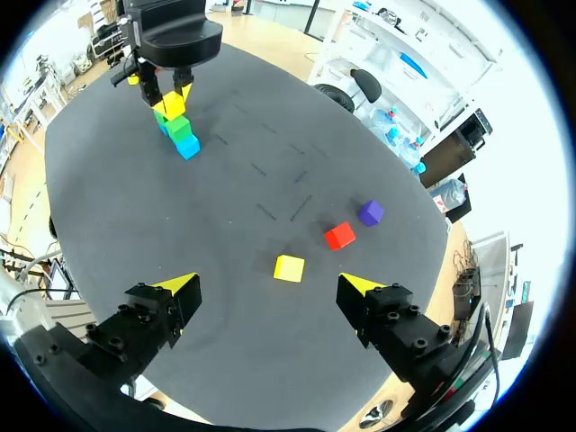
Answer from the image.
How far away does the purple cube at column 369, row 213 sit from the point where this was shot? 28.4 centimetres
How far away does the spot at column 305, row 364 sit from the point where this was shot? 21.5 centimetres
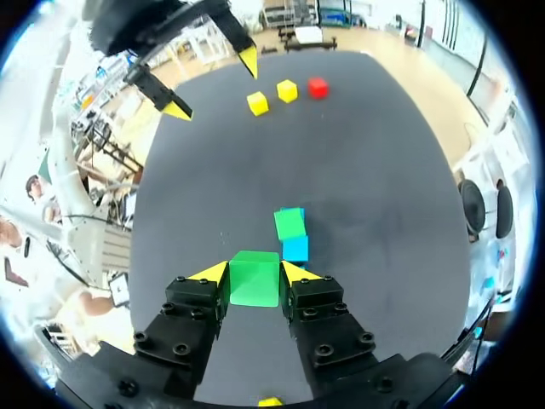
How far away does the stacked green cube at column 289, row 223 sit from the point where this was shot? 18.9 centimetres
How far away does the spot at column 275, row 232 sit from the point where this was shot? 24.9 centimetres
